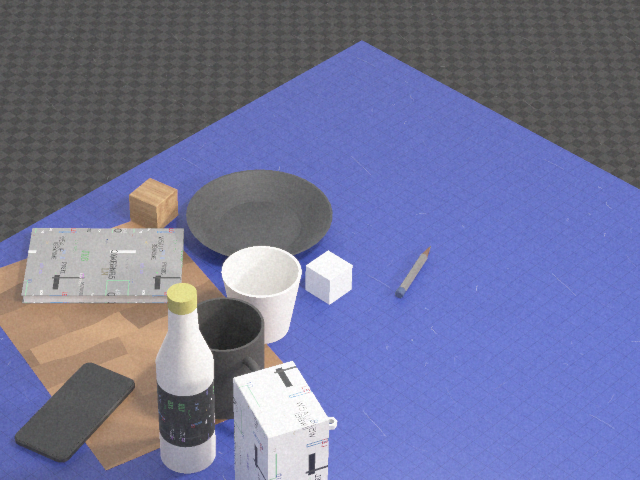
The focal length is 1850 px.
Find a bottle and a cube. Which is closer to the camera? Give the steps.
Bottle: at (185, 387), depth ≈ 190.9 cm
Cube: at (153, 204), depth ≈ 228.2 cm
Comparison: 190.9 < 228.2
Answer: bottle
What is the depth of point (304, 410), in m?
1.83
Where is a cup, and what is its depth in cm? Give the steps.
Position in the image: (265, 285)
Endpoints: (239, 250), (291, 314)
Span in the image = √((291 - 239)² + (314 - 250)²) = 82 px
Actual span ≈ 9.8 cm
Depth = focal length · actual span / span in the image = 1850 · 9.8 / 82 = 221.1 cm
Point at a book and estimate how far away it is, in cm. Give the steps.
Position in the image: (103, 265)
Endpoints: (26, 266), (181, 266)
Span in the image = 181 - 26 = 155 px
Actual span ≈ 18.7 cm
Depth = focal length · actual span / span in the image = 1850 · 18.7 / 155 = 223.2 cm
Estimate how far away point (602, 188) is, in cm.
239.5
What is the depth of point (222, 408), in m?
2.04
